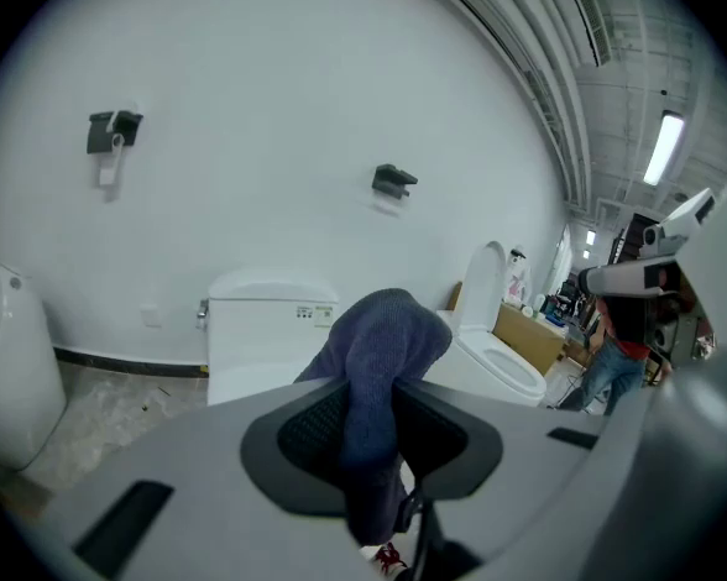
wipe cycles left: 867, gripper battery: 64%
What's the distance to point x=464, y=213 from the camera position?
About 1078mm.
Quick one: point x=214, y=396 or the dark blue cloth located at x=387, y=341, which is farther out from the camera?
Point x=214, y=396.
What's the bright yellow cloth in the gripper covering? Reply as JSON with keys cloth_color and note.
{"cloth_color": "dark blue", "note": "The cloth in the gripper is dark blue, not yellow; what it may be covering can't be seen."}
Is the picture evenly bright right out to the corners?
No, the corners fall off to black.
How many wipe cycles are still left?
867 wipe cycles
If I'm looking through this camera, how far away is the cistern located at x=271, y=324?
About 484mm.
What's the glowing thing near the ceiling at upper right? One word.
light
